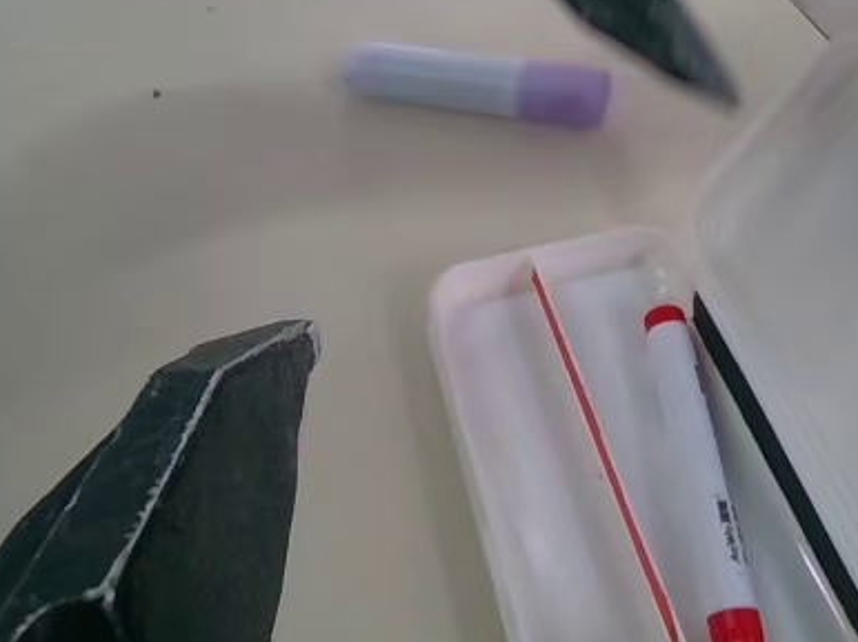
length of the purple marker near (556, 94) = 0.112 m
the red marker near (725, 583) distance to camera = 0.223 m
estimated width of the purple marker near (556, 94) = 0.023 m
